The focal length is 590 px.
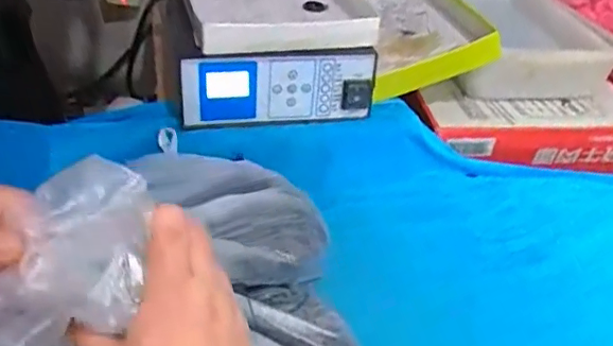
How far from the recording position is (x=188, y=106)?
634mm

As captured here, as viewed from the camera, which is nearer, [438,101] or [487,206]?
[487,206]

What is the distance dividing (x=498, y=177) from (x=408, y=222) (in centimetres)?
14.6

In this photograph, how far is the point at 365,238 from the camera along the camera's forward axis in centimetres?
59.1

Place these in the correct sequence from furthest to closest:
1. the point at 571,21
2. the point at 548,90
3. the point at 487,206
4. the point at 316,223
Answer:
1. the point at 571,21
2. the point at 548,90
3. the point at 487,206
4. the point at 316,223

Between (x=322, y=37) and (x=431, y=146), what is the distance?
6.64 inches

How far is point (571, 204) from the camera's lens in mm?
625

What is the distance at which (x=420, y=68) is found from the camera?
700 mm

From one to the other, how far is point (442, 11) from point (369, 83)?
0.26 meters

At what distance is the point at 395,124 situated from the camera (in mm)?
666

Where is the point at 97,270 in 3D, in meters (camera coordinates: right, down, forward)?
(-0.104, 0.048, 0.292)

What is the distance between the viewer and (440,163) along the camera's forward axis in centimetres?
64.9

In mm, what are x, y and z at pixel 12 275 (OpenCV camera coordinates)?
(-130, 45, 262)

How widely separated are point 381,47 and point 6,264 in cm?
66.7

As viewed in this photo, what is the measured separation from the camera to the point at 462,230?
575 mm

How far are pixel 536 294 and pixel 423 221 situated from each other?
0.419 ft

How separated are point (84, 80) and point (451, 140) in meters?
0.65

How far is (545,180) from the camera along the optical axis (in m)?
0.67

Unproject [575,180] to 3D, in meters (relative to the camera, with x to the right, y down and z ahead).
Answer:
(0.304, 0.009, 0.668)

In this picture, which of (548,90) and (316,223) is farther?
(548,90)

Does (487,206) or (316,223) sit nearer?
(316,223)

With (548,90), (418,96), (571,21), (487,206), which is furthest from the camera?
(571,21)

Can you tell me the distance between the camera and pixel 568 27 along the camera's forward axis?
104.0 centimetres
